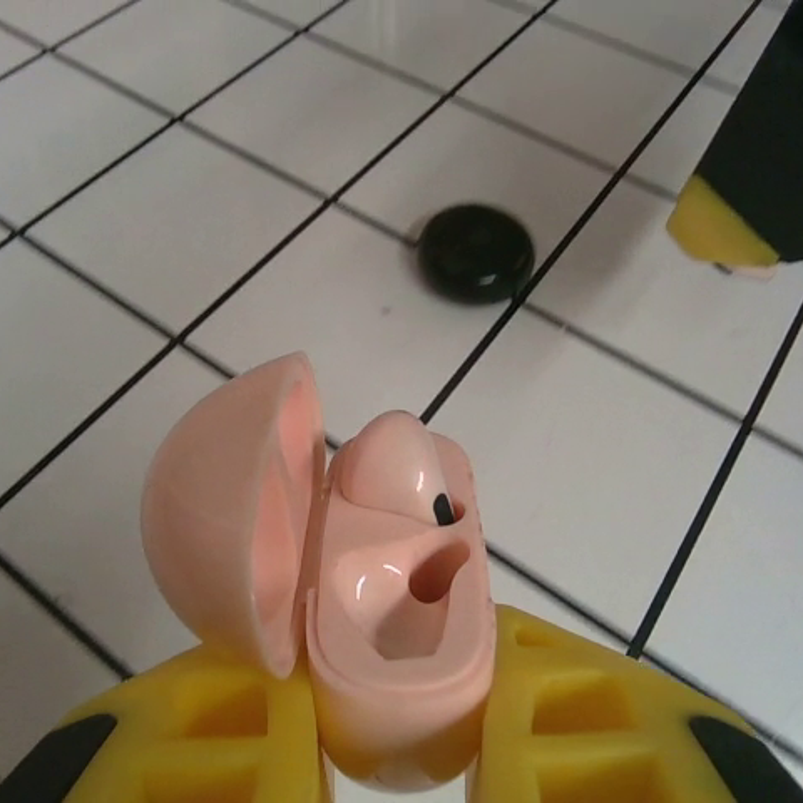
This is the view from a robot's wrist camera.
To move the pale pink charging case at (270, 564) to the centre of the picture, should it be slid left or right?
right

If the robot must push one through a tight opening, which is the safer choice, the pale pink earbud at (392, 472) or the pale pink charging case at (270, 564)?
the pale pink earbud

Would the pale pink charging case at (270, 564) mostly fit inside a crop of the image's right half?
no

